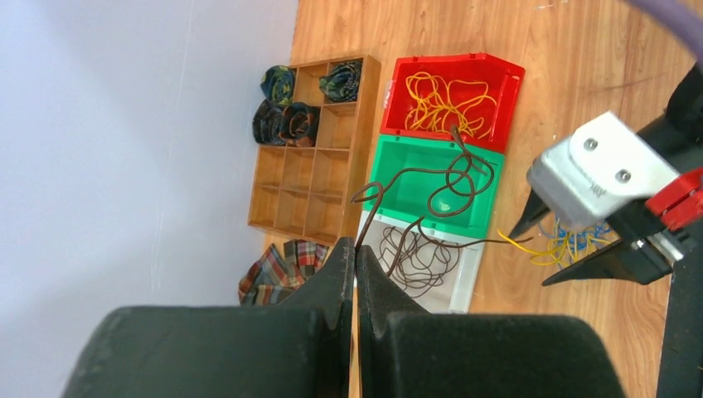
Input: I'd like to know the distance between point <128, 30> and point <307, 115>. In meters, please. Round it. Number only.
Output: 0.31
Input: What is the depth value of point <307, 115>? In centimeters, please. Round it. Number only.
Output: 69
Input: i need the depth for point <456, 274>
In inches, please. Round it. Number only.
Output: 21
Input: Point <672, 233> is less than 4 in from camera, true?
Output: No
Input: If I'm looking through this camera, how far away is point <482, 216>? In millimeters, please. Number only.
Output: 493
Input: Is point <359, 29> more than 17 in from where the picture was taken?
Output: Yes
